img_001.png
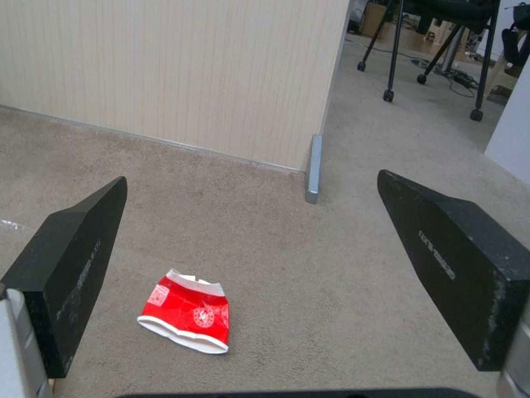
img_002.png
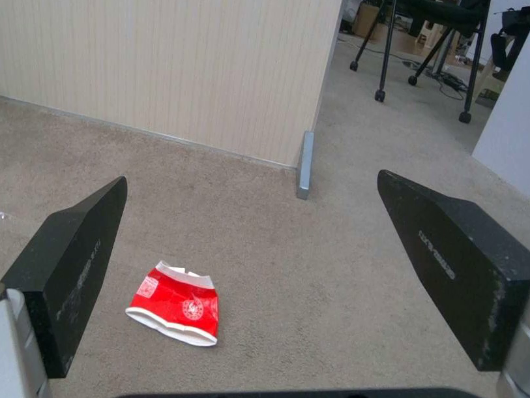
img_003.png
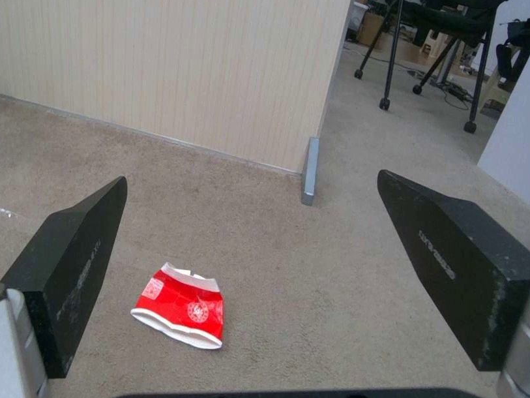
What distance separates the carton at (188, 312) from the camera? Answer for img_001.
approximately 58.5 cm
